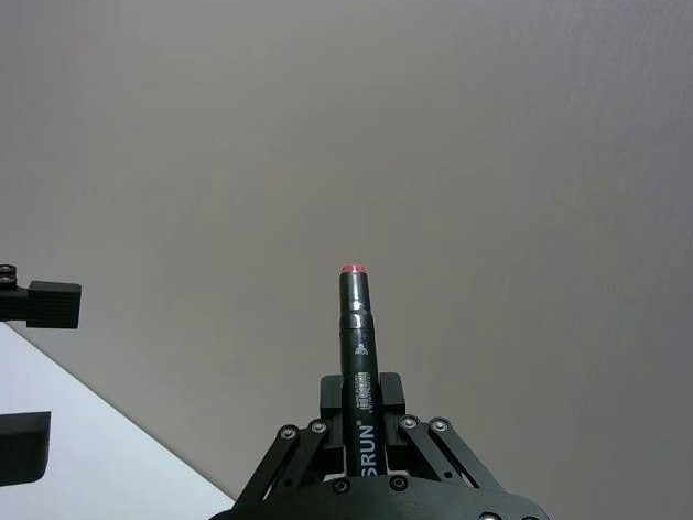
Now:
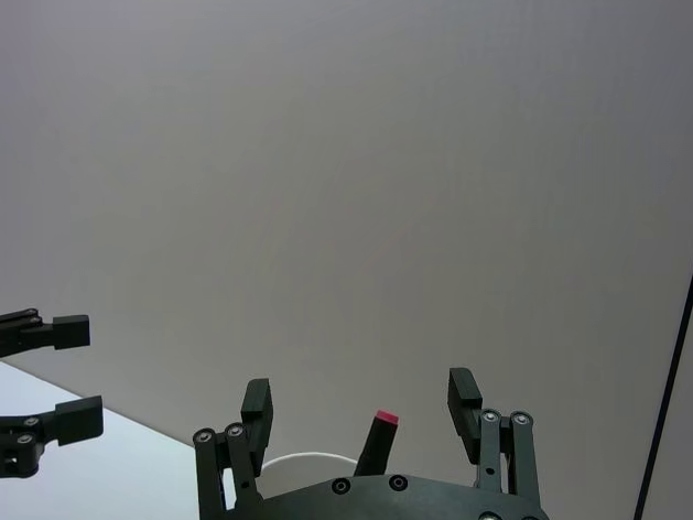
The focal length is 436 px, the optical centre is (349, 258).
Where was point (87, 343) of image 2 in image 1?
[74, 325]
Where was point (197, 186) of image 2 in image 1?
[259, 159]
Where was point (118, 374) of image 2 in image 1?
[133, 370]
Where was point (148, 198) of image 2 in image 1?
[200, 169]
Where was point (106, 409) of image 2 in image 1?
[112, 409]
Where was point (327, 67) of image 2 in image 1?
[449, 18]
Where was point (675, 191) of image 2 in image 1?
out of view
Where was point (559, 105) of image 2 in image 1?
out of view
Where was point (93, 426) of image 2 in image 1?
[26, 468]
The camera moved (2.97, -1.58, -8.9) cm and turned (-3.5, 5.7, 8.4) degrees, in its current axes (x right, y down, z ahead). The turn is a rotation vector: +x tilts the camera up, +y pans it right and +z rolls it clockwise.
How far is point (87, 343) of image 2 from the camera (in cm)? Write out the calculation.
Match in image 1: (74, 325)
Lens distortion: small
Corrected for the turn = (74, 325) rotated by (3.5, -5.7, -8.4) degrees = (25, 347)
Parallax in x = 25 - 87 = -62 px
Pixels from centre = 25 - 349 = -324 px
Depth = (focal length * move right - pixels from centre * move ahead) / parallax = (436 * 2.97 - (-324) * (-8.9)) / (-62) = (1294.92 - 2883.6) / (-62) = -1588.68 / (-62) = 25.6 cm
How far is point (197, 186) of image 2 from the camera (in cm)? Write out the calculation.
Match in image 1: (259, 159)
Lens distortion: small
Corrected for the turn = (259, 159) rotated by (3.5, -5.7, -8.4) degrees = (195, 146)
Parallax in y = 146 - 186 = -40 px
Pixels from centre = 146 - 258 = -112 px
Depth = (focal length * move down - pixels from centre * move ahead) / parallax = (436 * (-1.58) - (-112) * (-8.9)) / (-40) = (-688.88 - 996.8) / (-40) = -1685.68 / (-40) = 42.1 cm
